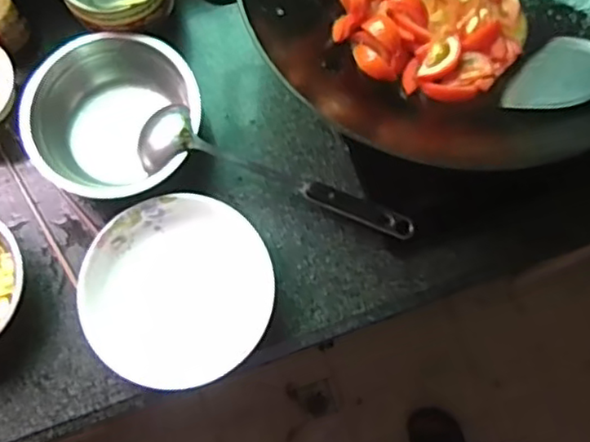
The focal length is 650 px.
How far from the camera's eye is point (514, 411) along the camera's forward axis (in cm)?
152.9

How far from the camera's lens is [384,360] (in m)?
1.53

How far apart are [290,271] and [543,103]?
0.32 metres

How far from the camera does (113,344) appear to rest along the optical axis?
677mm

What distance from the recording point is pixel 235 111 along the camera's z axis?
79.9 cm

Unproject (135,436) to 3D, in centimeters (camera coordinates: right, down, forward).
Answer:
(-37.0, 50.0, 148.8)

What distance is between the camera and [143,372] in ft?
2.18

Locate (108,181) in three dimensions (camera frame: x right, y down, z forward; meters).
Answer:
(-0.213, -0.045, 0.736)

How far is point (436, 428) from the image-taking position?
4.274ft

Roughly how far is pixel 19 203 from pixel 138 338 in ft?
0.74

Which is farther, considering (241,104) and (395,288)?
(241,104)

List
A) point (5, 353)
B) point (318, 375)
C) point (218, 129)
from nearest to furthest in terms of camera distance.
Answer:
1. point (5, 353)
2. point (218, 129)
3. point (318, 375)

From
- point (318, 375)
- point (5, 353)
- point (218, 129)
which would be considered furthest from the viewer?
point (318, 375)

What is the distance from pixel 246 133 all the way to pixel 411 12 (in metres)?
0.23

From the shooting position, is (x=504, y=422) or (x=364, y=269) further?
(x=504, y=422)

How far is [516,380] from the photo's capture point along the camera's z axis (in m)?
1.54

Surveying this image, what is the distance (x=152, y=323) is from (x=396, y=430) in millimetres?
990

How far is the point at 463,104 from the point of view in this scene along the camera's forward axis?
691 millimetres

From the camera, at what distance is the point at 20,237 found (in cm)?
73.4

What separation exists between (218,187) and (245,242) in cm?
9.0

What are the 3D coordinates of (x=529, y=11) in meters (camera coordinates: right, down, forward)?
(0.262, -0.235, 0.727)

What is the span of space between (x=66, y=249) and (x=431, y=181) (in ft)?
1.39

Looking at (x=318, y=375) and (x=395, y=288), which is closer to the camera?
(x=395, y=288)
